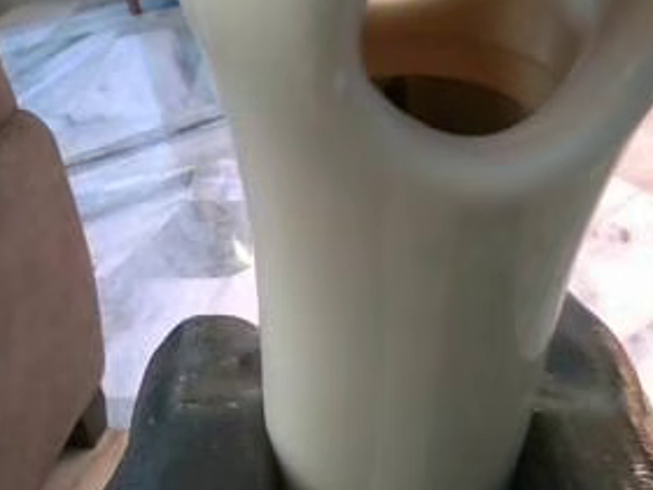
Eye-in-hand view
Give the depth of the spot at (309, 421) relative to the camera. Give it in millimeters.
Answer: Estimated at 70 mm.
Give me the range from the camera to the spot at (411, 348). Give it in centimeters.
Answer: It's 6.3 cm away.
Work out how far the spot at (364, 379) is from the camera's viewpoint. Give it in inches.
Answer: About 2.6 in.
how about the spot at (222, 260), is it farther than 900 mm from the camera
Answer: yes
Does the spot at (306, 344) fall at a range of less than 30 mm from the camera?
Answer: no
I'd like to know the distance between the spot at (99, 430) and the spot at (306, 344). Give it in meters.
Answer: It comes to 1.267 m.
